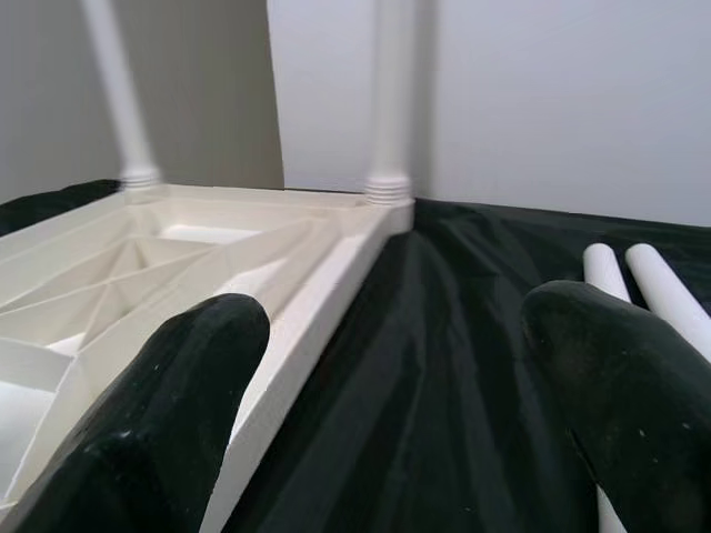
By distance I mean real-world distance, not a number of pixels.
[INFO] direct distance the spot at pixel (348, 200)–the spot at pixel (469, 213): 16.6 cm
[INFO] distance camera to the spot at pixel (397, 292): 38.7 cm
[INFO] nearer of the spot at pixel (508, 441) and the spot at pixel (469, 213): the spot at pixel (508, 441)
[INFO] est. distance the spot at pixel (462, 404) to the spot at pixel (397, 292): 14.0 cm
